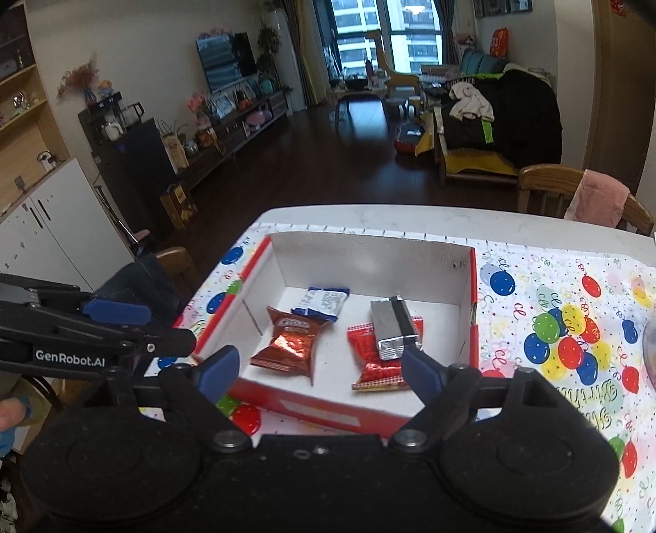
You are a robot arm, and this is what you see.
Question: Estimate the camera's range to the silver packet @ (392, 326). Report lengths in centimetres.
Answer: 34.4 cm.

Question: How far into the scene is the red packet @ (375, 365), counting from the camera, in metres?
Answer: 0.333 m.

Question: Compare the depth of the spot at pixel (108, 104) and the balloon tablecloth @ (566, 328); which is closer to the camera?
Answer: The balloon tablecloth @ (566, 328).

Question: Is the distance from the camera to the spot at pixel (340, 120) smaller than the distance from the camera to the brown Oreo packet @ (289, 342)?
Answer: No.

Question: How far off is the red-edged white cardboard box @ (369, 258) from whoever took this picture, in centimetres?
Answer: 40.6 cm.

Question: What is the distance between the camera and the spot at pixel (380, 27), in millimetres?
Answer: 3383 mm.

